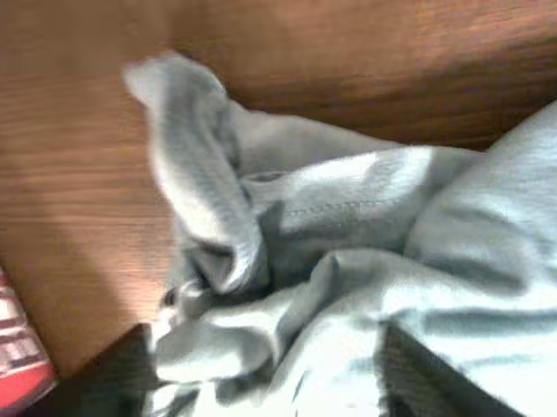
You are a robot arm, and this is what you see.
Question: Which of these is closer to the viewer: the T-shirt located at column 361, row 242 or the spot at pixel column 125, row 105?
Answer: T-shirt located at column 361, row 242

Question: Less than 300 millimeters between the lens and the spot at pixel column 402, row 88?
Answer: yep

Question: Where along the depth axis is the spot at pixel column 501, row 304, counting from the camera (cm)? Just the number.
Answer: 9.8

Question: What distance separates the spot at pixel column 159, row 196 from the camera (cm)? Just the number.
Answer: 15.8

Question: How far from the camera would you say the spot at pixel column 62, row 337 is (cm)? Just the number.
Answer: 20.3

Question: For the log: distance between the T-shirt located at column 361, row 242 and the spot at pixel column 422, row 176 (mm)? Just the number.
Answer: 26

